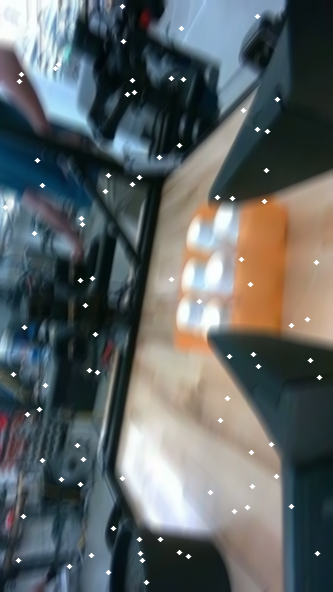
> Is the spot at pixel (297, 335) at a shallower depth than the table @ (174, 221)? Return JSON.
{"estimate": true}
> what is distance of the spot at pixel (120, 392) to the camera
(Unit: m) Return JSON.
{"estimate_m": 0.742}
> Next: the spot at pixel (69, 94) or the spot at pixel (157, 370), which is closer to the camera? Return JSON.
{"estimate": "spot at pixel (157, 370)"}
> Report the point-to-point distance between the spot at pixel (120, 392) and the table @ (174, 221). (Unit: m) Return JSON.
{"estimate_m": 0.435}
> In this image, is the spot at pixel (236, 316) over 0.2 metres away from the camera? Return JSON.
{"estimate": true}
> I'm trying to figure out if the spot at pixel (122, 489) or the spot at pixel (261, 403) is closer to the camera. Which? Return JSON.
{"estimate": "spot at pixel (261, 403)"}
